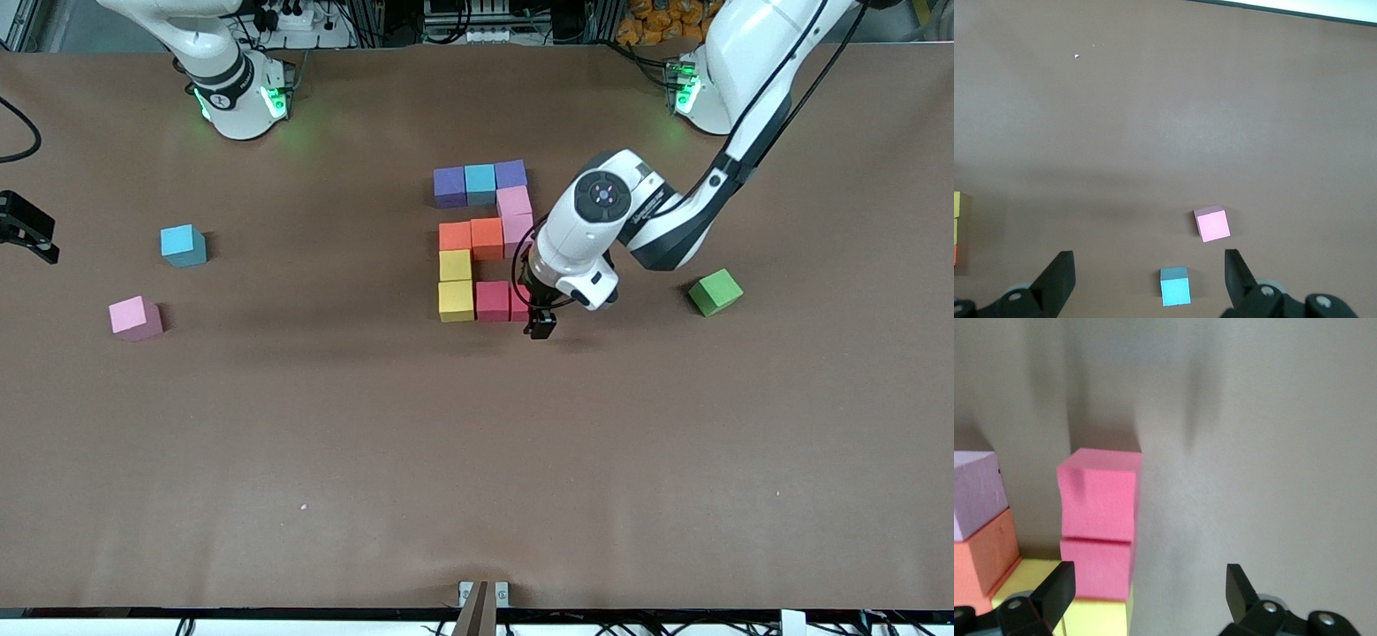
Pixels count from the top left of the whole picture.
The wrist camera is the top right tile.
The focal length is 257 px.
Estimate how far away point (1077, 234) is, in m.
0.60
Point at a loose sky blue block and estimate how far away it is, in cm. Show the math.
Location: (1175, 286)
Endpoints: (1161, 287), (1188, 285)
Span in the image = √((1188 - 1161)² + (287 - 285)²) = 27 px
Real span ≈ 6.1 cm
Depth = focal length · real span / span in the image = 257 · 6.1 / 27 = 58.1 cm
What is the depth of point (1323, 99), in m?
0.60
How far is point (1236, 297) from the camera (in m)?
0.12
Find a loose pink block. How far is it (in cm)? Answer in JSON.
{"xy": [1212, 223], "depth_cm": 55.6}
